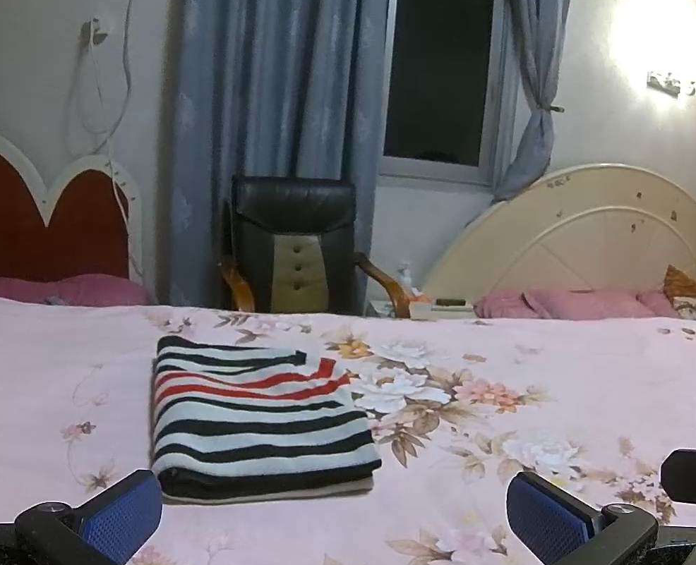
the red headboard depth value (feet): 5.8
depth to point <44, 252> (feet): 6.0
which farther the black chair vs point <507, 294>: point <507, 294>
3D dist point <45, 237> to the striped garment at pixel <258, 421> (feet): 5.7
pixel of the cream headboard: <596, 242>
